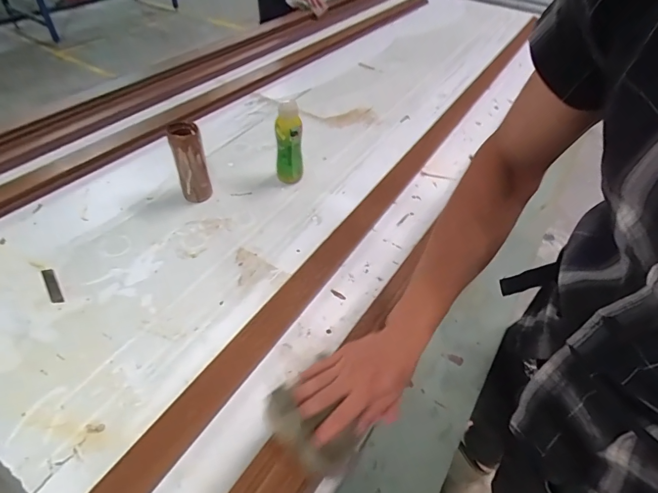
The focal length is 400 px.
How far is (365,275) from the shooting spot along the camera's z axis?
2.393 ft

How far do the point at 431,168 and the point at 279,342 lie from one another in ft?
2.00

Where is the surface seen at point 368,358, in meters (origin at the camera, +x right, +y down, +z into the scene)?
(0.045, 0.129, 0.453)

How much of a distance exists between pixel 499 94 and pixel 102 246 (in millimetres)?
1216

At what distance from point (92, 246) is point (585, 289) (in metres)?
0.78

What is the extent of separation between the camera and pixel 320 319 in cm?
65.2

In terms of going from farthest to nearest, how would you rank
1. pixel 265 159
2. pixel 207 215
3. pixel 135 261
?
pixel 265 159, pixel 207 215, pixel 135 261

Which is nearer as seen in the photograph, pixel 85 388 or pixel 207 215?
pixel 85 388

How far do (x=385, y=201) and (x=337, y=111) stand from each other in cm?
46.6

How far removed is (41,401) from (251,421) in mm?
283

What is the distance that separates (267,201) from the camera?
86.5cm

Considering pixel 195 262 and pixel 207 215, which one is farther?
pixel 207 215

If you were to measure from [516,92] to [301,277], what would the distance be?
1.05m

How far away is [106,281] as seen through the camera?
681mm

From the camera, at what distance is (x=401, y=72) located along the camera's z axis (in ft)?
4.76

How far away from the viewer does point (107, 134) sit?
100.2 cm

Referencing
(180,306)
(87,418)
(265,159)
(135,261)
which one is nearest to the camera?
(87,418)

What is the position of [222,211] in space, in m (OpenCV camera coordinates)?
(-0.223, -0.073, 0.825)

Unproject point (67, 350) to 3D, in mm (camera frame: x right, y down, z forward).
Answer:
(-386, 154, 585)

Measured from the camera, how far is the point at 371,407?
0.44 meters

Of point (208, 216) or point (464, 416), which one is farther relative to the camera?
point (208, 216)

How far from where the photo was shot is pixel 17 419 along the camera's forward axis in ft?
1.70

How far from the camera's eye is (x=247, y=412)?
53.7 cm
